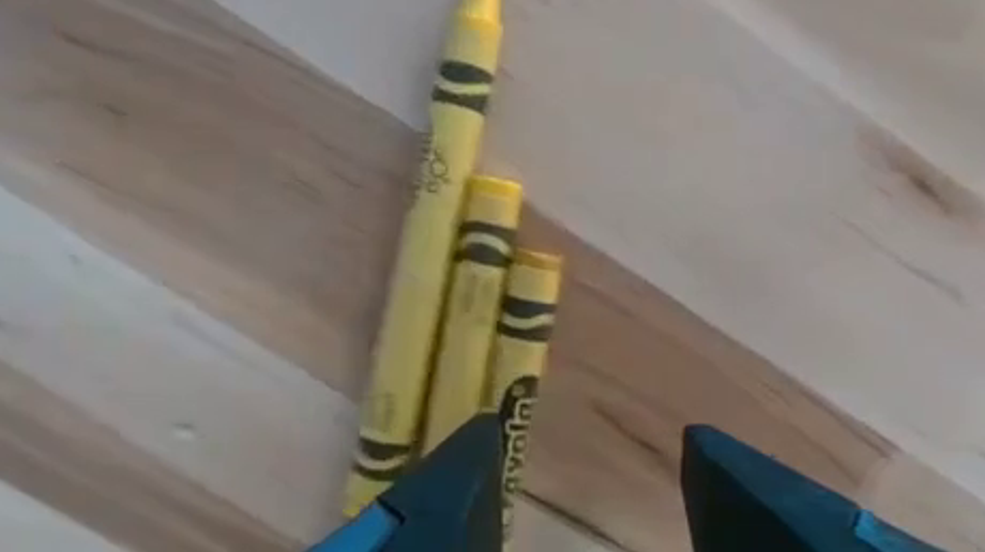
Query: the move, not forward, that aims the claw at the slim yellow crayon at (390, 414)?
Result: 3.6cm left, 0.3cm up
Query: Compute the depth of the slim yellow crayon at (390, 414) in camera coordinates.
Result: About 11.3cm
